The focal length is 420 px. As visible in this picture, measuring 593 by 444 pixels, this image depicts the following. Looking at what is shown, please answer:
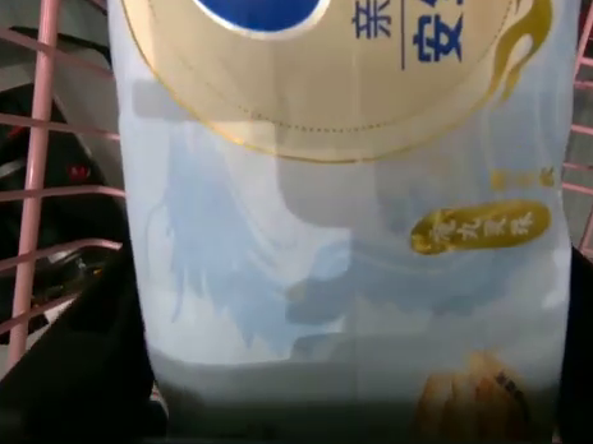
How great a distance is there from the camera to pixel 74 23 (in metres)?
0.732

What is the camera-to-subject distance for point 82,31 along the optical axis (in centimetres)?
72.9

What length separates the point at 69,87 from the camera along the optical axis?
0.594 m

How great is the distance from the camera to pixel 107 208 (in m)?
0.658

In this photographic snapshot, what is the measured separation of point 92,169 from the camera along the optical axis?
2.024ft

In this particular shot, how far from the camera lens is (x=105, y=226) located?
66.5 cm

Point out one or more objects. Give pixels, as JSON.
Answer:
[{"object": "pack", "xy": [344, 273]}]
